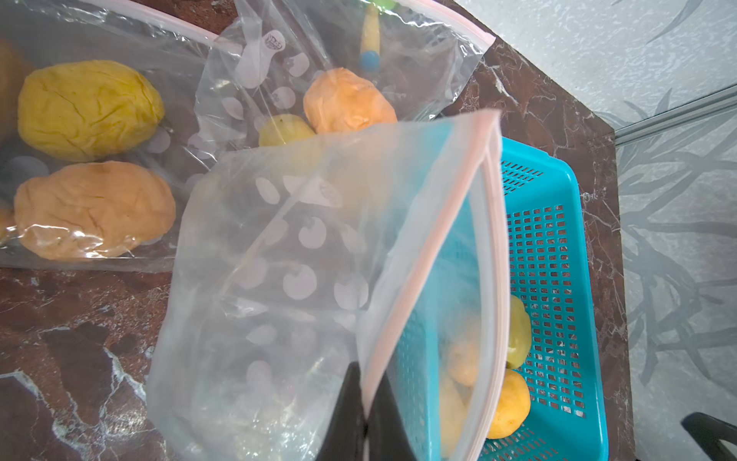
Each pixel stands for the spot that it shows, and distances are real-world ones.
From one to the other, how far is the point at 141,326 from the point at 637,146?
41.64 inches

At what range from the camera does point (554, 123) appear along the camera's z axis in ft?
1.799

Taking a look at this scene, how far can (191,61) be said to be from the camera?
254 millimetres

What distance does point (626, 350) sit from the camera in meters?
0.555

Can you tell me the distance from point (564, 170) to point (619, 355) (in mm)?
465

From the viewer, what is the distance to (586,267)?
1.088 ft

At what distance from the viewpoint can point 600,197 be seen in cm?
59.9

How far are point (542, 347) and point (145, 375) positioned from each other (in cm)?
45.0

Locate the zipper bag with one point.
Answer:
(278,279)

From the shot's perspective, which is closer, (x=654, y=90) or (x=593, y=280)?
(x=593, y=280)

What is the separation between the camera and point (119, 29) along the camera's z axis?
0.758ft

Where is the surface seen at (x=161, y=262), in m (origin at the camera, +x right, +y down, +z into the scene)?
(-0.180, 0.027, 0.226)

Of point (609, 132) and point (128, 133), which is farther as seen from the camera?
point (609, 132)

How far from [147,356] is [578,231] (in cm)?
48.5

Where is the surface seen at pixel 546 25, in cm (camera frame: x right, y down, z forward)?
(34.5, -36.6, 49.5)

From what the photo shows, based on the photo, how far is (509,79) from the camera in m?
0.498

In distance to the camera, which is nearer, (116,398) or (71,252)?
(71,252)

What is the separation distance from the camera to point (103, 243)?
6.96 inches
